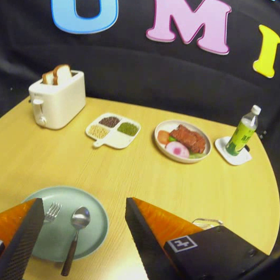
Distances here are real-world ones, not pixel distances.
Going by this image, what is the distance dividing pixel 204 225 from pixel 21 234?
404mm

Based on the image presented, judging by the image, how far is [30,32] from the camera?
546mm

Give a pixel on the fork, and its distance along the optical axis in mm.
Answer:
(52, 212), 314 mm

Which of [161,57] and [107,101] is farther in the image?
[107,101]

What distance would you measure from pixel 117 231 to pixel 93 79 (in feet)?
2.318

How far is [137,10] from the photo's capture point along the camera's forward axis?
0.509 m

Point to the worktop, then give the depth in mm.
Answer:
(9,164), 390 mm

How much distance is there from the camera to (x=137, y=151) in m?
0.538

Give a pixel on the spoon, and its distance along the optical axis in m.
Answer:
(77, 233), 0.288 m

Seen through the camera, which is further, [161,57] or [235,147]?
[161,57]

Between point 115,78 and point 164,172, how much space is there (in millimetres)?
517

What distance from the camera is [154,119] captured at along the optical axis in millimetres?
727

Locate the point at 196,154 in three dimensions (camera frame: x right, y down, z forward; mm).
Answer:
(186, 53, 548)

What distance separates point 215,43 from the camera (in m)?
0.585

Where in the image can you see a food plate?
[183,141]

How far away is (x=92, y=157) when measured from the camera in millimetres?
484

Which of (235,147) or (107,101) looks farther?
(107,101)

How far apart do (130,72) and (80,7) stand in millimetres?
396

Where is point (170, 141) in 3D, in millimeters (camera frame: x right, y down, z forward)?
(104, 5, 586)

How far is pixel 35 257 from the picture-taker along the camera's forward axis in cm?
21.5

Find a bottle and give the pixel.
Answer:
(244, 131)

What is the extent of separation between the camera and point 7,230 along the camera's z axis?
70 mm

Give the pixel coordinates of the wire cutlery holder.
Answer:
(207, 223)
